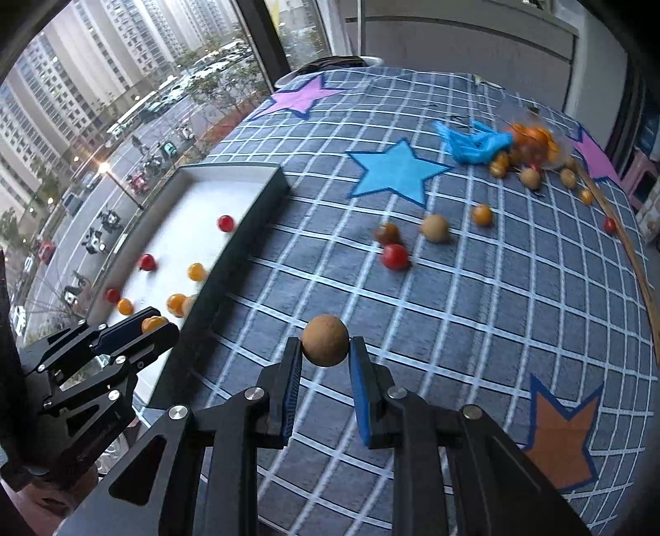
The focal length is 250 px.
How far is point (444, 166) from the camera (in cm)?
25.6
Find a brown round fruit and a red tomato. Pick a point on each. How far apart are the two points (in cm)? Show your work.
Brown round fruit: pixel (324, 339), depth ≈ 11.3 cm
Red tomato: pixel (395, 255), depth ≈ 20.0 cm
Offset across the image ≈ 7.5 cm
Depth offset = 20.0 − 11.3 = 8.7 cm
Total distance = √(offset across the image² + depth offset²) = √(7.5² + 8.7²) = 11.5 cm
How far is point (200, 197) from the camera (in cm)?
32.7
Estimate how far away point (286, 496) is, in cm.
14.4
